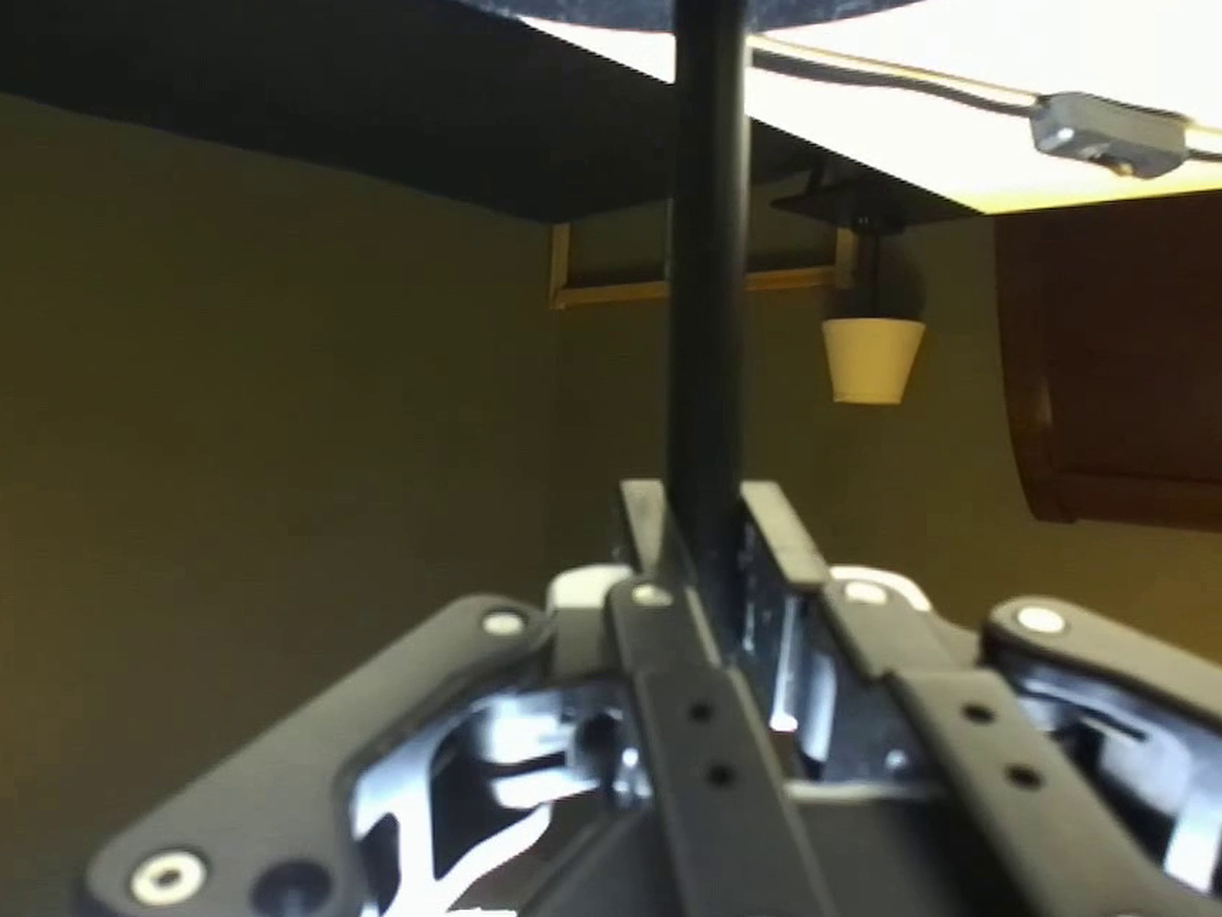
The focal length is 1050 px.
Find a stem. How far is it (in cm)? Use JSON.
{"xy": [707, 290], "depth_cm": 16.1}
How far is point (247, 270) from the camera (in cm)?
267.1
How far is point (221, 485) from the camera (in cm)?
267.2
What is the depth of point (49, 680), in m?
2.45
